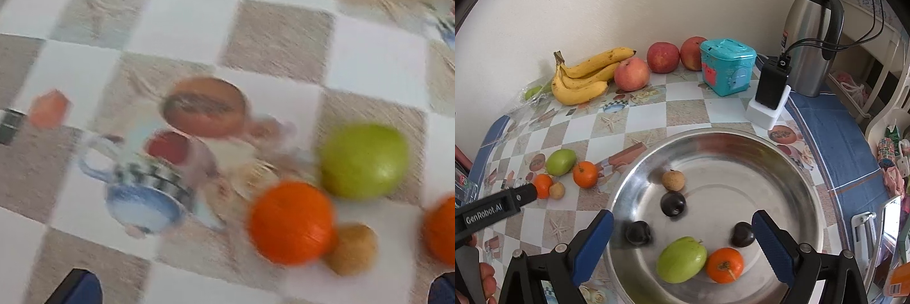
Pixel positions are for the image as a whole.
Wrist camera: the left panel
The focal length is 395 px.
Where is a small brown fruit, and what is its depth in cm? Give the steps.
Location: (354, 249)
Edges: (342, 276), (365, 225)
Apparent size = sqrt((365 - 342)**2 + (276 - 225)**2) = 56 px
Physical size ~ 2.6 cm
Distance = focal length * physical size / apparent size = 395 * 2.6 / 56 = 18.3 cm
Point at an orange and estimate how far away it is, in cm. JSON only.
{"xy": [291, 222], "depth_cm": 17.0}
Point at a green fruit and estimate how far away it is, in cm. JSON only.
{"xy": [362, 159], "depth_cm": 18.1}
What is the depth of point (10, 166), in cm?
21.2
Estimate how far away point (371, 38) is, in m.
0.250
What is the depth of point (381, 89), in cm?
23.4
